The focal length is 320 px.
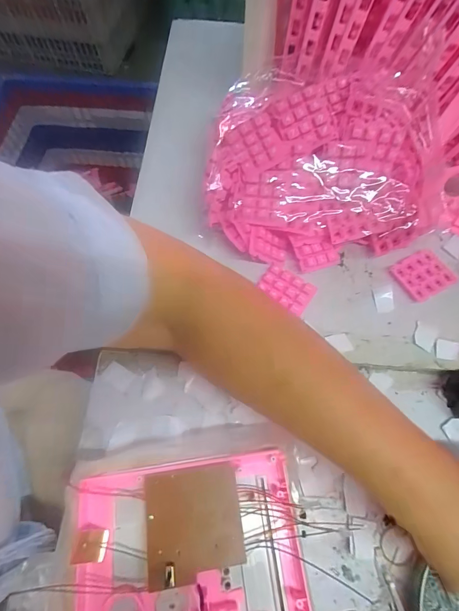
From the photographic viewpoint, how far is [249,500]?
0.26 meters

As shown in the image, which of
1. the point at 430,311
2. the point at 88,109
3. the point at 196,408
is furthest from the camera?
the point at 88,109

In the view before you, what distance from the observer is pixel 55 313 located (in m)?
0.15

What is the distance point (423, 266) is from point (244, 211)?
0.708ft

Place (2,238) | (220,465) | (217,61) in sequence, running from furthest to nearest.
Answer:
(217,61) > (220,465) > (2,238)

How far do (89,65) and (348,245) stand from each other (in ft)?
5.72

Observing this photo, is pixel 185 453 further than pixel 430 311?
No

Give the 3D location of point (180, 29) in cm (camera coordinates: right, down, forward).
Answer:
(-9.0, -50.5, 58.4)

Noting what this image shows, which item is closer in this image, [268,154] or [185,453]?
[185,453]

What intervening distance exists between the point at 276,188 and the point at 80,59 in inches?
68.27

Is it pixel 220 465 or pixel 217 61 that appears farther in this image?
pixel 217 61

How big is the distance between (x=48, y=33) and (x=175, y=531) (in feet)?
6.50

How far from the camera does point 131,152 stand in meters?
1.07

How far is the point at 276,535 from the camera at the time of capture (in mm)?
246

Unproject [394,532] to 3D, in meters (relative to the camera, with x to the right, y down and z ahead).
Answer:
(0.144, 0.198, 0.278)

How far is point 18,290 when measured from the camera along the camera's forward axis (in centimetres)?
13.9

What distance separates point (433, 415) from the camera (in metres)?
0.32

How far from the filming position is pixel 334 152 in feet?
1.06

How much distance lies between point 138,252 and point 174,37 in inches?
25.24

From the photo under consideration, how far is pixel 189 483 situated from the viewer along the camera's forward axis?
10.08 inches

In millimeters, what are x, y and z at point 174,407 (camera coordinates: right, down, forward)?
(-54, 101, 316)

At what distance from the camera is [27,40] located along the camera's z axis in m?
1.48

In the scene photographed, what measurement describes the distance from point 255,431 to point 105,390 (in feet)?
0.51
